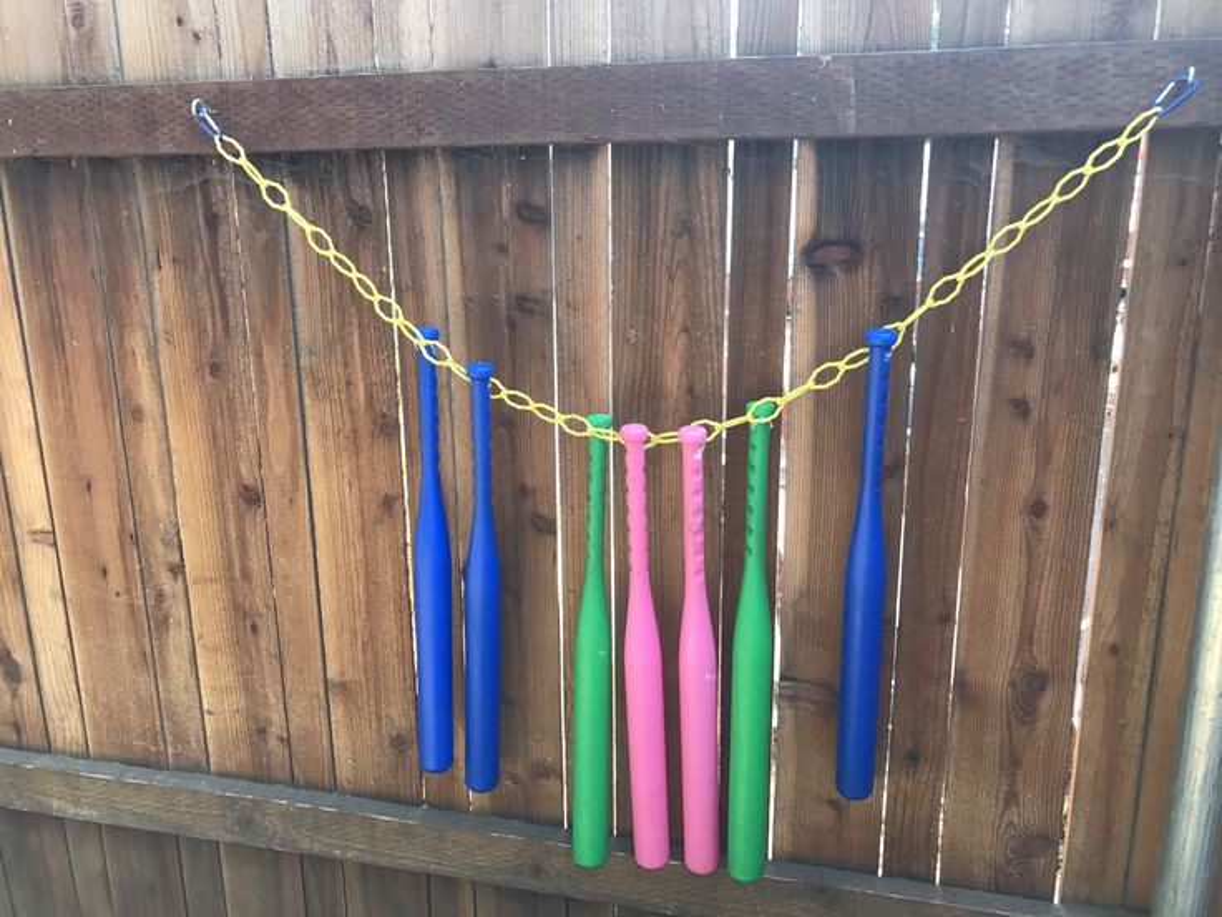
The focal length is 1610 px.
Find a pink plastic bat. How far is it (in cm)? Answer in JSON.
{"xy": [696, 670], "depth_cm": 197.6}
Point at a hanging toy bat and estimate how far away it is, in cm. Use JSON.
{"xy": [752, 678], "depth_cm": 196.1}
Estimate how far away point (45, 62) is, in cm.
213.1
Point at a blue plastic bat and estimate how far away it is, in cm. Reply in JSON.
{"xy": [865, 587], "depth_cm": 191.0}
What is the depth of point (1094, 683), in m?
2.02
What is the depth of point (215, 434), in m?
2.24
